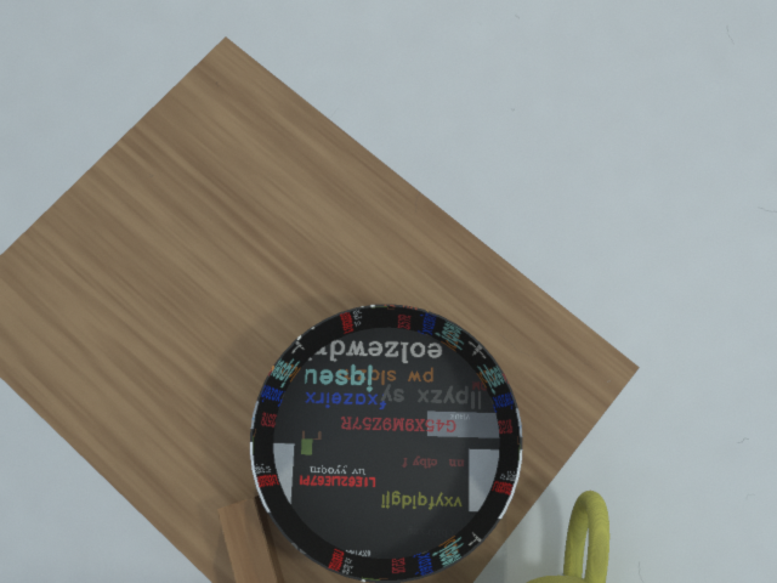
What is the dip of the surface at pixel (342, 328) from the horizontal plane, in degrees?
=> 82
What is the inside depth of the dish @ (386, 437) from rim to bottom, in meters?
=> 0.042
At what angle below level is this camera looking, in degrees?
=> 77
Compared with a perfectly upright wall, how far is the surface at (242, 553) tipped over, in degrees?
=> 90
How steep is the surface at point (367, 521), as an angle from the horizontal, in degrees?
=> 0
